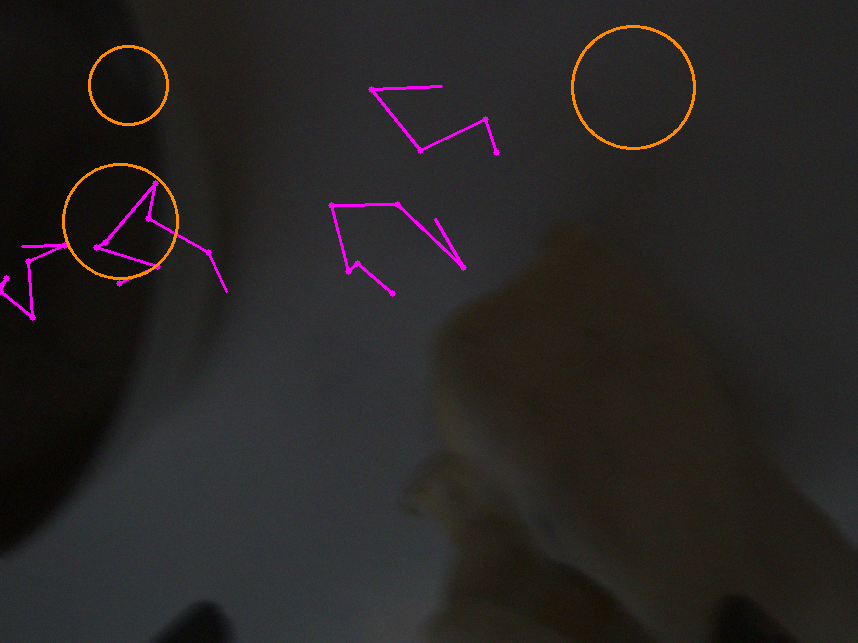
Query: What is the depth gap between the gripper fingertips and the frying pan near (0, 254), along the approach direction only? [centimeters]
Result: 24.3
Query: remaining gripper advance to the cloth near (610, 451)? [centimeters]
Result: 3.8
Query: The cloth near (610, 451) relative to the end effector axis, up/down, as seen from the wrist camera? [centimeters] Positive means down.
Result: -1.1
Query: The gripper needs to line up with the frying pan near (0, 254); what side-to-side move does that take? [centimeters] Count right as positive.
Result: -28.9
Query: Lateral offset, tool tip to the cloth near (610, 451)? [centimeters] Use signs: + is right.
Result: +3.7
